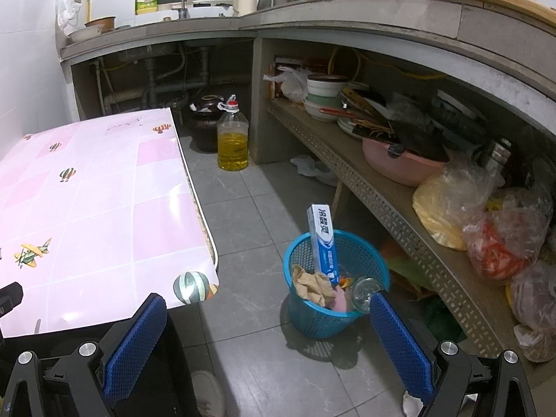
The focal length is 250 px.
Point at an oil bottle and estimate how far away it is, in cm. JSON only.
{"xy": [233, 126], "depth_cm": 111.4}
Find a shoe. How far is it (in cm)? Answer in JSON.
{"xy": [208, 391], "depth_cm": 44.6}
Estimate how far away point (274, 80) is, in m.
0.90
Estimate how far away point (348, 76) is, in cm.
103.4
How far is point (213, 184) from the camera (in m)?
1.11
